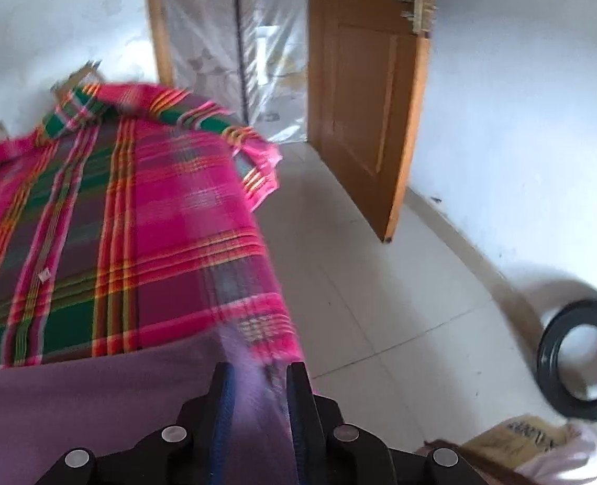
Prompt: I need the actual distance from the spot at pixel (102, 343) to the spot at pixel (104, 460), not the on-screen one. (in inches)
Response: I get 4.3in.

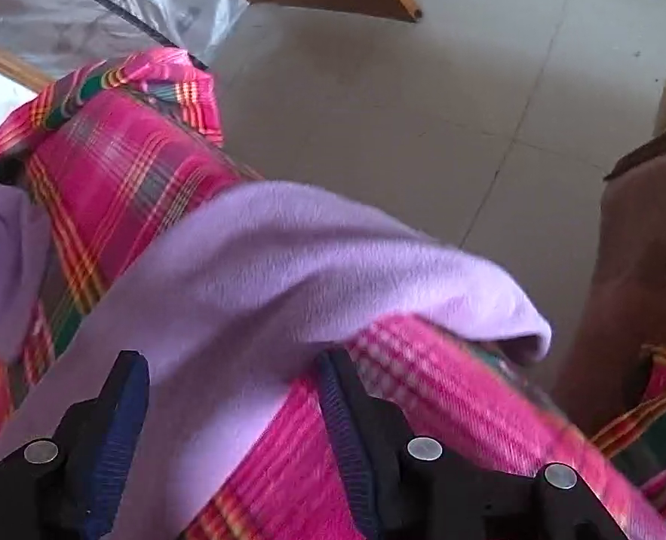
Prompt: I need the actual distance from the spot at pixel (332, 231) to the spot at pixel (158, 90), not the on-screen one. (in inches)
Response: I get 15.9in.

